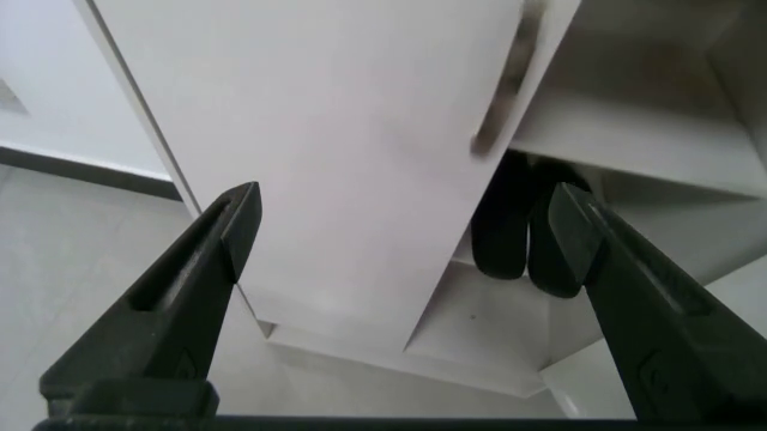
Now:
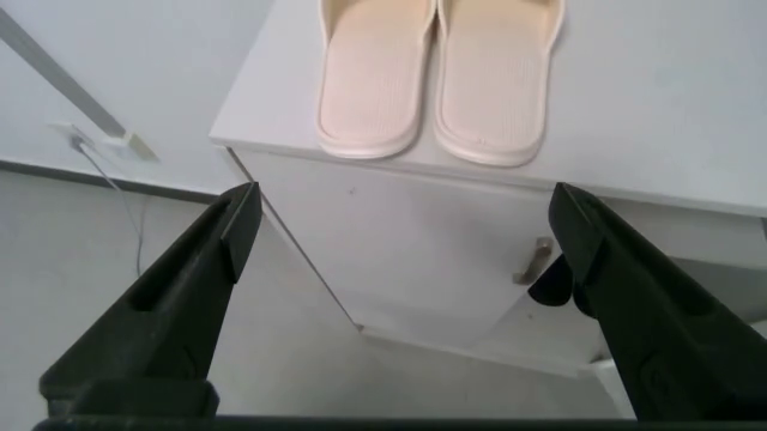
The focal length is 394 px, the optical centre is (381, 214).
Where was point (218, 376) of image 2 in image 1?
hidden
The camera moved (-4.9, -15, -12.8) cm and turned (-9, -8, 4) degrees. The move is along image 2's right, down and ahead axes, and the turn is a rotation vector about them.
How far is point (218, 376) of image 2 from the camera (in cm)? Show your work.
In image 1: hidden, so can't triangulate
Estimated depth ≈ 85.2 cm
